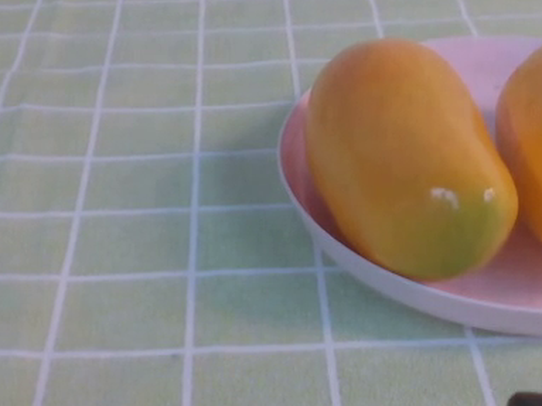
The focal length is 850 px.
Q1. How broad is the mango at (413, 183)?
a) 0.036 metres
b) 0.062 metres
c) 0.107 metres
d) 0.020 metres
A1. b

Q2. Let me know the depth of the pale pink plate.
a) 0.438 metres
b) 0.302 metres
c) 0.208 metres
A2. b

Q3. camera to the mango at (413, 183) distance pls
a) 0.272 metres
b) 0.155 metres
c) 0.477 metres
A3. a

